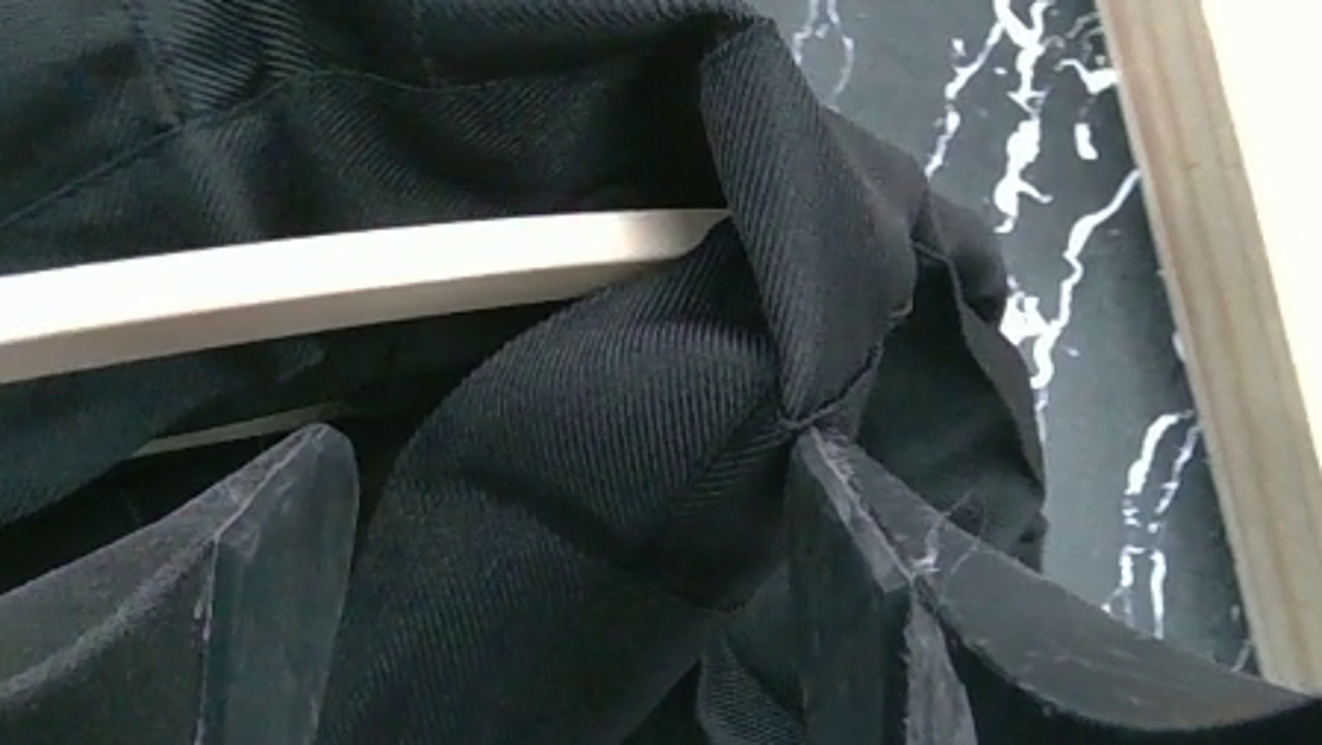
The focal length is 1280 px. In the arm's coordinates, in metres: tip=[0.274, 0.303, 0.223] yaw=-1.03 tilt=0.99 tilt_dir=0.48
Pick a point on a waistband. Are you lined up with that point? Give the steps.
Waistband: pixel (805, 222)
Spot straight below the gripper: (559, 458)
Error right in the image ≈ 0.028 m
Error up in the image ≈ 0.027 m
Image right, in the arm's axes = (cos(yaw), sin(yaw)) = (cos(-1.03), sin(-1.03)) = (0.515, -0.857)
Image up, in the arm's axes = (-sin(yaw), cos(yaw)) = (0.857, 0.515)
Move = error right × image right + error up × image up = 0.028 × (0.515, -0.857) + 0.027 × (0.857, 0.515) = (0.038, -0.010) m
Target = tip + move = (0.274, 0.303) + (0.038, -0.010) = (0.312, 0.293) m
Distance to move = √(0.038² + (-0.010)²) = 0.039 m
Lined up (within 0.02 m)? 0.039 ≥ 0.02, so no
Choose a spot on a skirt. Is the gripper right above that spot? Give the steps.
Skirt: pixel (557, 60)
Spot straight below the gripper: (559, 458)
Error right in the image ≈ -0.001 m
Error up in the image ≈ 0.046 m
Image right, in the arm's axes = (cos(yaw), sin(yaw)) = (cos(-1.03), sin(-1.03)) = (0.515, -0.857)
Image up, in the arm's axes = (-sin(yaw), cos(yaw)) = (0.857, 0.515)
Move = error right × image right + error up × image up = -0.001 × (0.515, -0.857) + 0.046 × (0.857, 0.515) = (0.039, 0.025) m
Target = tip + move = (0.274, 0.303) + (0.039, 0.025) = (0.313, 0.328) m
Distance to move = √(0.039² + 0.025²) = 0.046 m
Lined up (within 0.02 m)? 0.046 ≥ 0.02, so no
